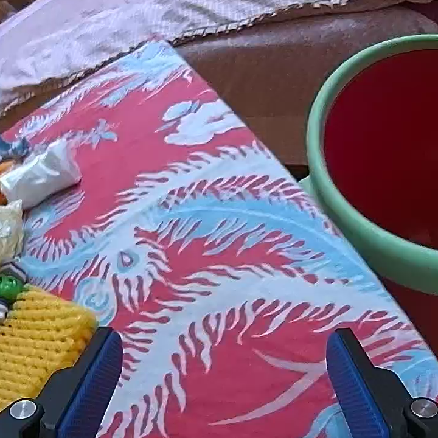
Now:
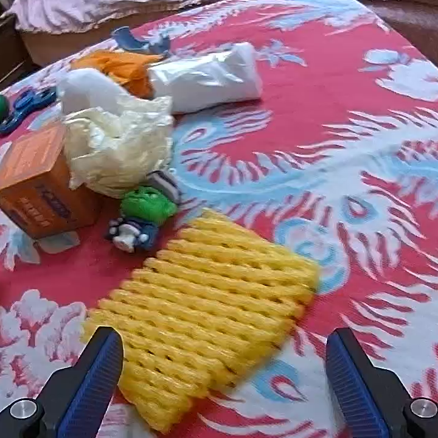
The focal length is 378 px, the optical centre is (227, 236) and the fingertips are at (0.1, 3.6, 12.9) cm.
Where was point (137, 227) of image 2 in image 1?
[3, 304]
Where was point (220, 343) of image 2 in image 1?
[33, 374]
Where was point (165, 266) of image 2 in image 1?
[6, 329]
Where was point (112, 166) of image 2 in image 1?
out of view
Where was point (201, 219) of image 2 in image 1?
[24, 293]
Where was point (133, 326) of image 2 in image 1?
out of view
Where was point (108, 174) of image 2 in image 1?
out of view
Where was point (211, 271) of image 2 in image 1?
[29, 327]
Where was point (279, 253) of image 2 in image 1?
[66, 307]
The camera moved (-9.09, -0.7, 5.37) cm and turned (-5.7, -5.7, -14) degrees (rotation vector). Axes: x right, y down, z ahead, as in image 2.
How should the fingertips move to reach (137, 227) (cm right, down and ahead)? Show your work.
In image 1: (3, 304)
Lens distortion: too large to triangulate
Estimated depth ≈ 16.8 cm
Right of the camera = (x - centre x) · depth / focal length = (137 - 227) · 16.8 / 378 = -4.0 cm
Down from the camera = (y - centre y) · depth / focal length = (227 - 236) · 16.8 / 378 = -0.4 cm
From the fingertips = (right, down, depth) - fingertips = (-4.0, -0.4, 16.8) - (0.1, 3.6, 12.9) = (-4.1, -4.0, 3.9) cm
Between the fingers? no
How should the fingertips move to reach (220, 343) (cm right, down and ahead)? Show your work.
In image 1: (33, 374)
Lens distortion: too large to triangulate
Estimated depth ≈ 12.3 cm
Right of the camera = (x - centre x) · depth / focal length = (220 - 227) · 12.3 / 378 = -0.2 cm
Down from the camera = (y - centre y) · depth / focal length = (343 - 236) · 12.3 / 378 = 3.5 cm
From the fingertips = (right, down, depth) - fingertips = (-0.2, 3.5, 12.3) - (0.1, 3.6, 12.9) = (-0.3, -0.1, -0.6) cm
Between the fingers? yes
